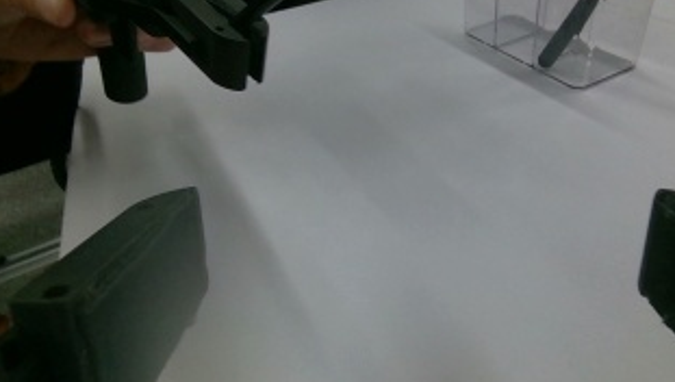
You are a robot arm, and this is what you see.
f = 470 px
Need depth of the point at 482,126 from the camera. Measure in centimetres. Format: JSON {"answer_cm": 28.1}
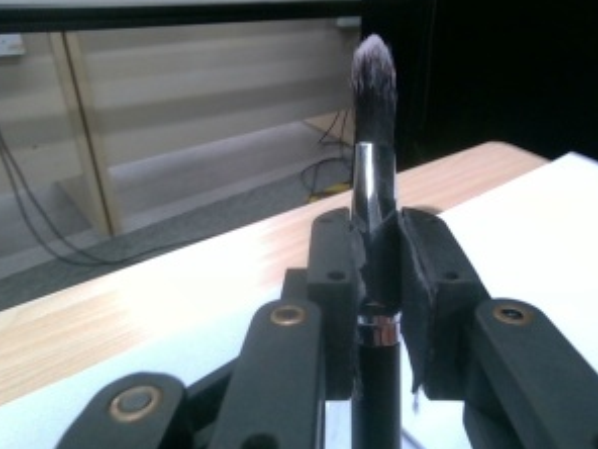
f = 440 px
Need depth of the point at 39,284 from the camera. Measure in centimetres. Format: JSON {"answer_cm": 129.3}
